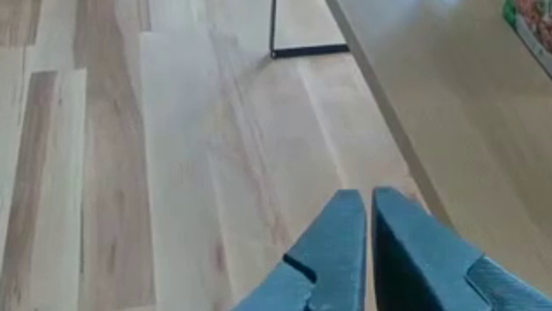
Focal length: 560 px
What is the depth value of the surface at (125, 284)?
35.1 centimetres.
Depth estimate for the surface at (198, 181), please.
40.7 centimetres.
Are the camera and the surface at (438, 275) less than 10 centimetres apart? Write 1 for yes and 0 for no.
1
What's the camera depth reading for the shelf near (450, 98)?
25.5 centimetres.
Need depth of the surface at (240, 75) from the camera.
49.0 centimetres.
